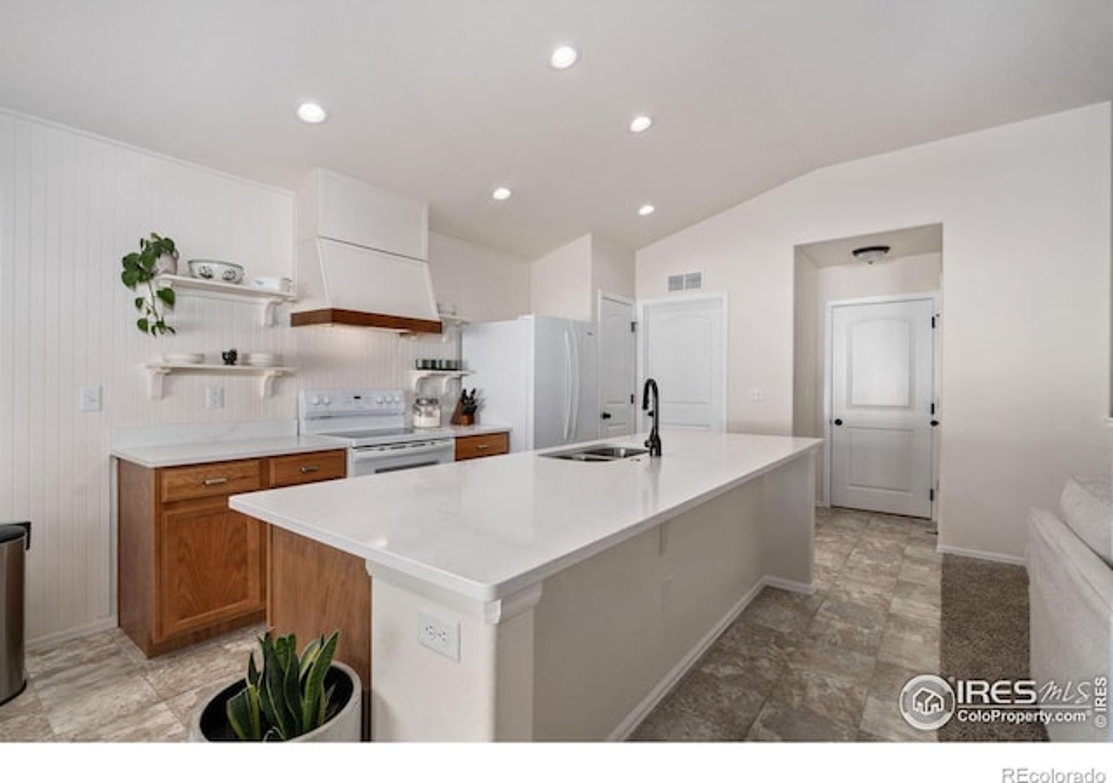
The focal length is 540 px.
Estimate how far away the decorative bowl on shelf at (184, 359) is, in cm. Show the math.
Endpoints: (163, 358), (205, 358)
Actual size: about 20.4 cm
Size in the image = 205 - 163 = 42 px
Depth = focal length * actual size / size in the image = 540 * 20.4 / 42 = 262.3 cm
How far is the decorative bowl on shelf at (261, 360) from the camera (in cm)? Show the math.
Endpoints: (243, 359), (282, 360)
Actual size: about 21.0 cm
Size in the image = sqrt((282 - 243)^2 + (360 - 359)^2) = 39 px
Depth = focal length * actual size / size in the image = 540 * 21.0 / 39 = 290.8 cm
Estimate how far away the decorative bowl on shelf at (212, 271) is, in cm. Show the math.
Endpoints: (187, 267), (244, 274)
Actual size: about 28.8 cm
Size in the image = sqrt((244 - 187)^2 + (274 - 267)^2) = 57 px
Depth = focal length * actual size / size in the image = 540 * 28.8 / 57 = 272.8 cm
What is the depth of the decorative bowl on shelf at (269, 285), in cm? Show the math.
Endpoints: (251, 280), (293, 287)
Actual size: about 23.3 cm
Size in the image = sqrt((293 - 251)^2 + (287 - 280)^2) = 43 px
Depth = focal length * actual size / size in the image = 540 * 23.3 / 43 = 292.6 cm
